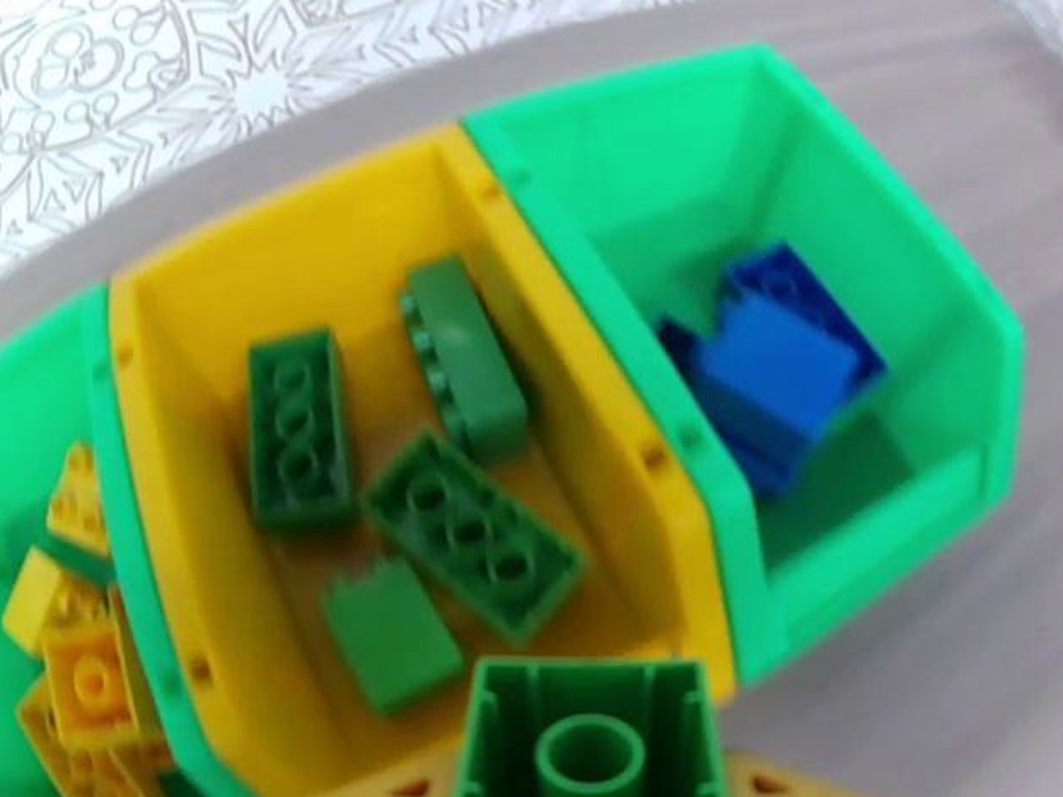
Prompt: Which direction should the small blue plastic brick at 772,379 be nudged, left or right, to bring it sideways toward the green brick at 468,535 in the picture?
Response: Left.

Prompt: Splitting the image down the middle, would the left piece hold less or more of the yellow bin at 321,253 than the right piece?
Response: More.

Prompt: If we want the green brick at 468,535 and the blue lego at 777,275 less likely to touch, which way should the blue lego at 777,275 be nudged sideways in the picture, right or left?
Response: Right.

Prompt: Does the left side of the frame lie nearer to the small blue plastic brick at 772,379 than the right side does?
Response: No.

Prompt: If the robot must leave behind whichever item appears nearer the bottom of the photo, which of the blue lego at 777,275 or the green brick at 468,535 does it take?
Response: The blue lego.

